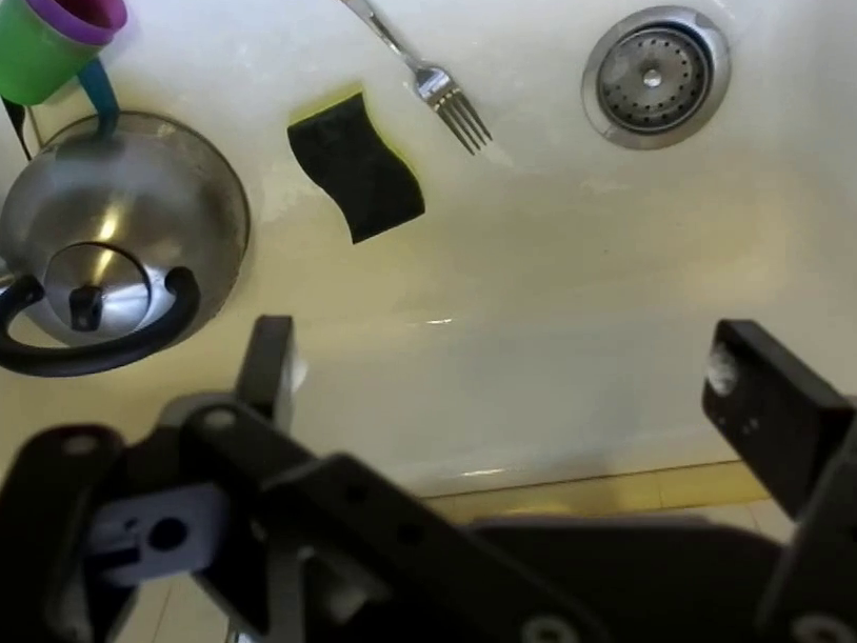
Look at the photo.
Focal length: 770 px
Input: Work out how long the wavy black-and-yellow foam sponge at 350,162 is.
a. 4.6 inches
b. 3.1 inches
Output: a. 4.6 inches
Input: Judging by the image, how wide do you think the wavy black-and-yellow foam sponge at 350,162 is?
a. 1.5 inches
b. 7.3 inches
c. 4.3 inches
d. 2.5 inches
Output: d. 2.5 inches
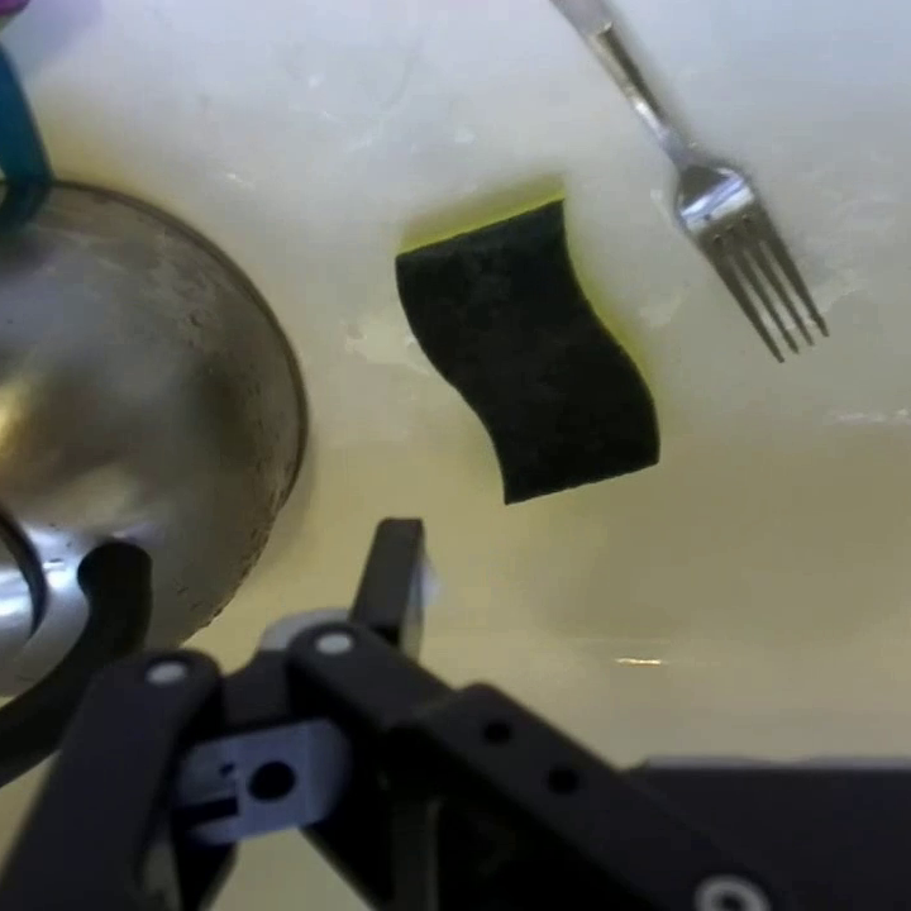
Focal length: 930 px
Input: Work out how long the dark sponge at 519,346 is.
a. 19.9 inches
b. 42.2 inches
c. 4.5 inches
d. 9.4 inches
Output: c. 4.5 inches
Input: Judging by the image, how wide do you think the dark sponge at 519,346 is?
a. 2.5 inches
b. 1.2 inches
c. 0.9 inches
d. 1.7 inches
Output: a. 2.5 inches
